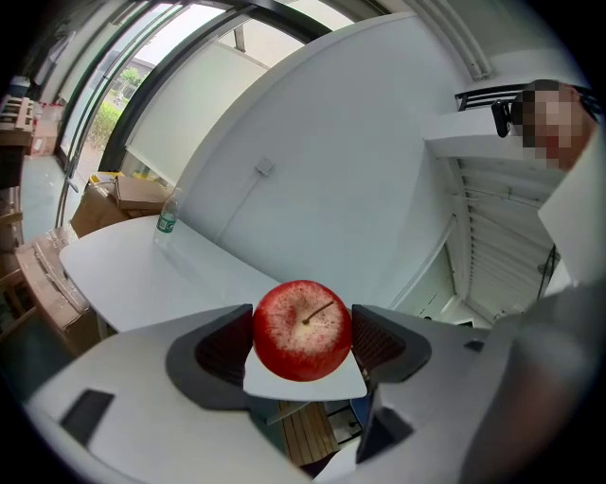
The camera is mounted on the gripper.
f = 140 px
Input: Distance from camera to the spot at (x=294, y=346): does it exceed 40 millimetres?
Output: yep
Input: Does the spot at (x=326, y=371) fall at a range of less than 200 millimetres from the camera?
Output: yep
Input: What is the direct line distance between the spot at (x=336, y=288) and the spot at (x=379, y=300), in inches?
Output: 26.3 inches
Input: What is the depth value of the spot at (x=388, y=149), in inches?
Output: 33.5 inches
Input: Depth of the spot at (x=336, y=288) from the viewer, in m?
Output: 1.137 metres
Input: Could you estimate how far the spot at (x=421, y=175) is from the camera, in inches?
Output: 39.8 inches
